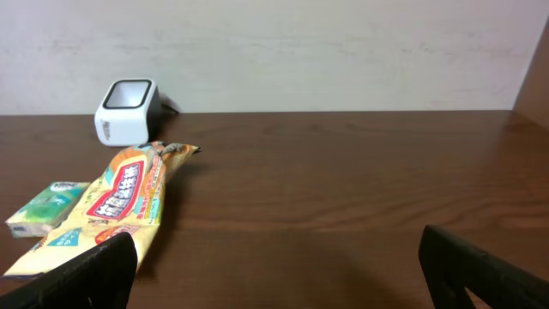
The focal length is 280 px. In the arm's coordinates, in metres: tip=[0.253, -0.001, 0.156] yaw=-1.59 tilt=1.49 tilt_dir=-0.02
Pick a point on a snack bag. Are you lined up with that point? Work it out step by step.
Snack bag: pixel (118, 206)
Where the gripper would land if it went straight down: below the image
Offset right in the image ≈ -0.171 m
Offset up in the image ≈ 0.172 m
Image right, in the arm's axes = (cos(yaw), sin(yaw)) = (cos(-1.59), sin(-1.59)) = (-0.019, -1.000)
Image up, in the arm's axes = (-sin(yaw), cos(yaw)) = (1.000, -0.019)
Move = offset right * image right + offset up * image up = -0.171 * (-0.019, -1.000) + 0.172 * (1.000, -0.019) = (0.175, 0.168) m
Target = tip + move = (0.253, -0.001) + (0.175, 0.168) = (0.428, 0.167) m
Distance to move = sqrt(0.175^2 + 0.168^2) = 0.243 m
Lined up (within 0.02 m)? 0.243 >= 0.02, so no
